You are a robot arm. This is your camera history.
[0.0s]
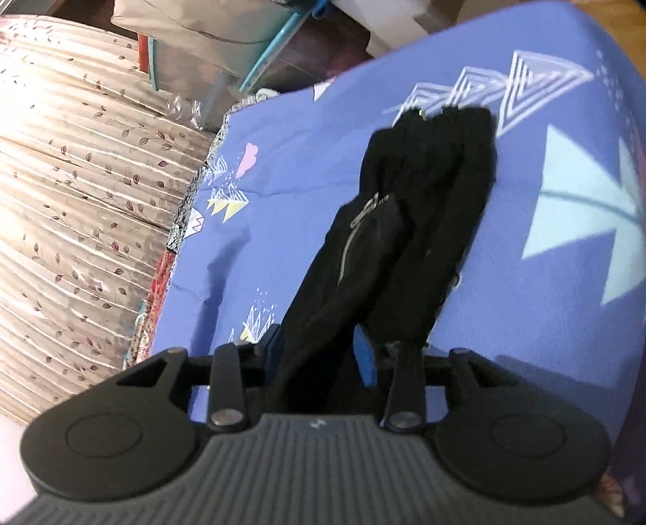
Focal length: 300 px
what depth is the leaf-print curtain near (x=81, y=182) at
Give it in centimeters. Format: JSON {"answer_cm": 100.3}
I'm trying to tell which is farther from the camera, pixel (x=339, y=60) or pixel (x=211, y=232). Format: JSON {"answer": "pixel (x=211, y=232)"}
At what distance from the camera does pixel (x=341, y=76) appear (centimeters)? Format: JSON {"answer_cm": 43.7}
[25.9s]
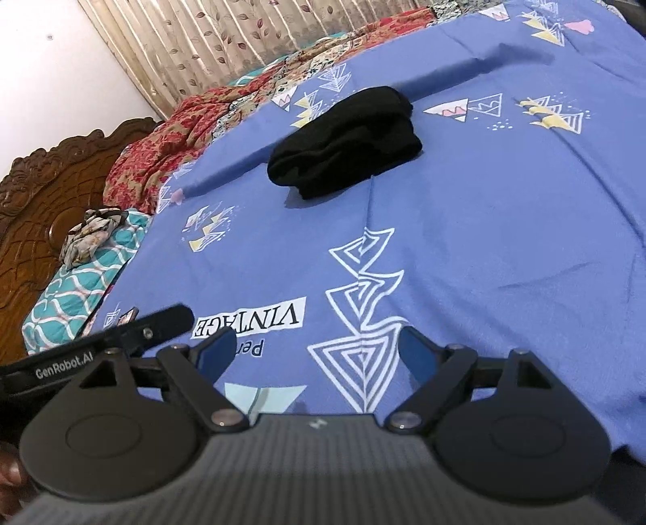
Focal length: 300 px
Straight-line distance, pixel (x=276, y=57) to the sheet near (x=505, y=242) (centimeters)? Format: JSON {"answer_cm": 135.7}
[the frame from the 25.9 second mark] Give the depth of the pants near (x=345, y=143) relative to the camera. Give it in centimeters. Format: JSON {"answer_cm": 36.9}
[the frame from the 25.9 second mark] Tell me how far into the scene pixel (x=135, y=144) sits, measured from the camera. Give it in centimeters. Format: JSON {"answer_cm": 108.6}
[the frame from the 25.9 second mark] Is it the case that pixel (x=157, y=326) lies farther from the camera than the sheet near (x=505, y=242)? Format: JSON {"answer": false}
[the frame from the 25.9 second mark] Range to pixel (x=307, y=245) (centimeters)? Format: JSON {"answer_cm": 35.5}
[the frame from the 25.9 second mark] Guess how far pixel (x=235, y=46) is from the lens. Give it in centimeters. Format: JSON {"answer_cm": 112.5}
